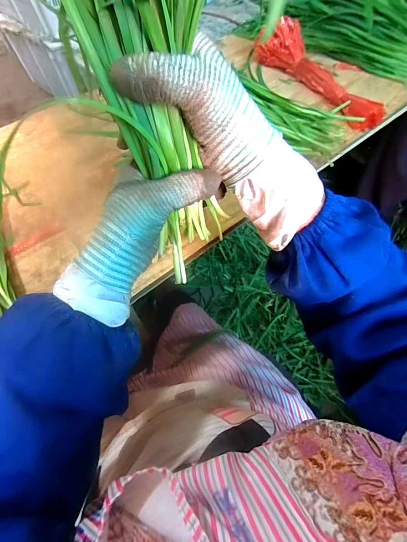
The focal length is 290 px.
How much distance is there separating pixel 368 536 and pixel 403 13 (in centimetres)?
86.1

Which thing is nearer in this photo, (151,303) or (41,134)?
(41,134)

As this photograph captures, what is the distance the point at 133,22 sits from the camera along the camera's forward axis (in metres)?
0.174

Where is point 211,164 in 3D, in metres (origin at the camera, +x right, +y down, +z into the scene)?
(0.006, -0.086, 0.230)

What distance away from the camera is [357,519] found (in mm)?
175

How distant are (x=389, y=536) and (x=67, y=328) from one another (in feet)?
0.743

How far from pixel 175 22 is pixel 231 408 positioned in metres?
0.375

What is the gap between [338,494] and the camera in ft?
0.625

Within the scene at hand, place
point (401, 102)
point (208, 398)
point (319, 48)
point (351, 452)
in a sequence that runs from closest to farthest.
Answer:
point (351, 452) < point (208, 398) < point (401, 102) < point (319, 48)

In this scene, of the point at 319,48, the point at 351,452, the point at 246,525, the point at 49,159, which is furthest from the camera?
the point at 319,48

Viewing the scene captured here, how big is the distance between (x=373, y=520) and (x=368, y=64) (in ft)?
2.634

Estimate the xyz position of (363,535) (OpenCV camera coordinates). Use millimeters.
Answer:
(93, 153, 165)

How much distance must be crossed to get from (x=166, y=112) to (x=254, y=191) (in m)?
0.088

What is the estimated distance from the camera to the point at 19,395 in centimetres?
19.0

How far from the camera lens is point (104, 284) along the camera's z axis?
22.2 cm

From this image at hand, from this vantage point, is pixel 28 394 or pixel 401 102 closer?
pixel 28 394

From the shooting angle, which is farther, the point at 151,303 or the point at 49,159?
the point at 151,303

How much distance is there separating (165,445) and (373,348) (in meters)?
0.224

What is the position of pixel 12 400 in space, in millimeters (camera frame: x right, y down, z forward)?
(-128, 87, 190)

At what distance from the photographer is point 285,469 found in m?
0.215

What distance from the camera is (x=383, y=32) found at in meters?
0.603

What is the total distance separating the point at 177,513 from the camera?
6.91 inches

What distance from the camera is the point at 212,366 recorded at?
0.493 metres
